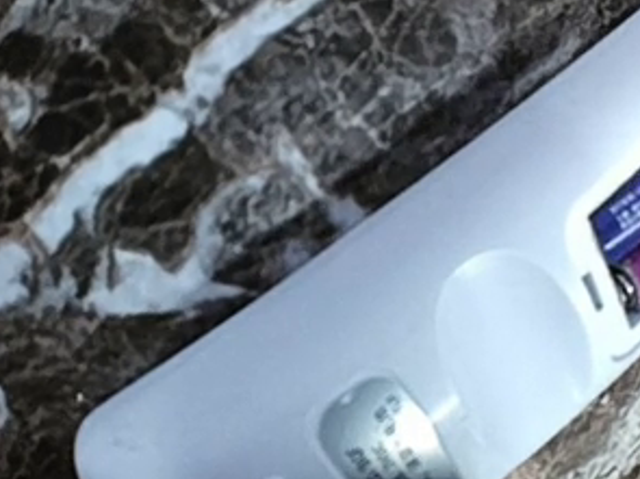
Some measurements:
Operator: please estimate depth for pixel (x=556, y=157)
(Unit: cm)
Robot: The depth is 9 centimetres.
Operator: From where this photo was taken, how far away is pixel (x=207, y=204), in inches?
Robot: Estimated at 4 inches.
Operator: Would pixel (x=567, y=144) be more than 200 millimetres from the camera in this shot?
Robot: no
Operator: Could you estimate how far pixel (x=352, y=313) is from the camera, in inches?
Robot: 3 inches, roughly.
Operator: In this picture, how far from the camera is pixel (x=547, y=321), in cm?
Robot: I'd estimate 10 centimetres.
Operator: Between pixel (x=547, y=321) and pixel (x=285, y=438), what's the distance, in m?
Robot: Looks like 0.04 metres.
